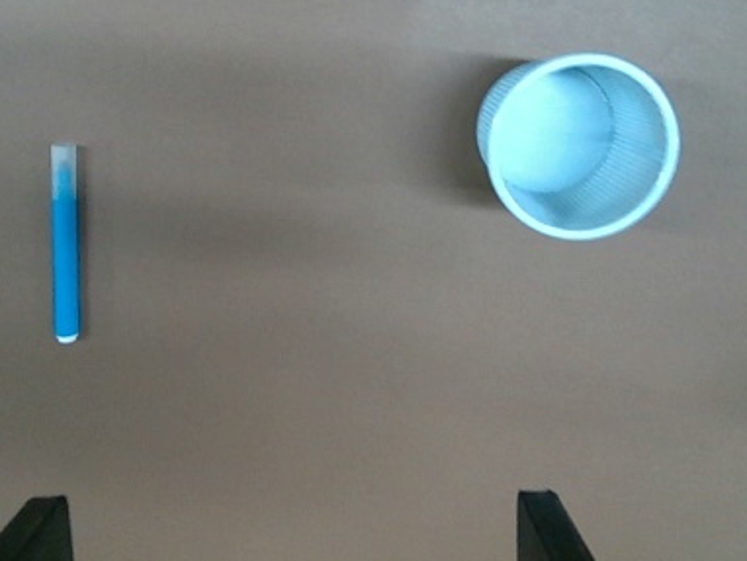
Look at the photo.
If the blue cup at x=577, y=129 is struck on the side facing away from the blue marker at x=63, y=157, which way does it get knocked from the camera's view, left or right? Left.
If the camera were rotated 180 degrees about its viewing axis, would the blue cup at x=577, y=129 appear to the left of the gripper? Yes.
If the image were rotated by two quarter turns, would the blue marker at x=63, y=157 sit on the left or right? Right.
